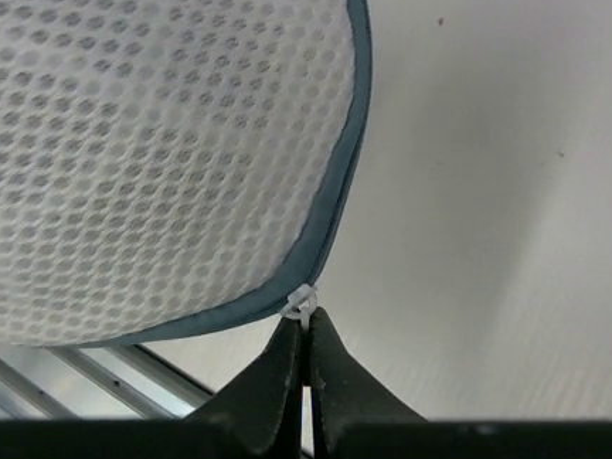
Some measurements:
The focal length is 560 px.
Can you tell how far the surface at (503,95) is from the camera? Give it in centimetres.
24.8 centimetres
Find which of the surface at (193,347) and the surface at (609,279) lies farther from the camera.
the surface at (193,347)
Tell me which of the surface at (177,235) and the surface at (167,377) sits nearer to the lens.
the surface at (177,235)
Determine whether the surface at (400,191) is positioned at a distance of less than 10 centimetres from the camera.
nope
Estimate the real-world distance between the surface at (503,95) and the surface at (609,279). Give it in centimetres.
9.1 centimetres
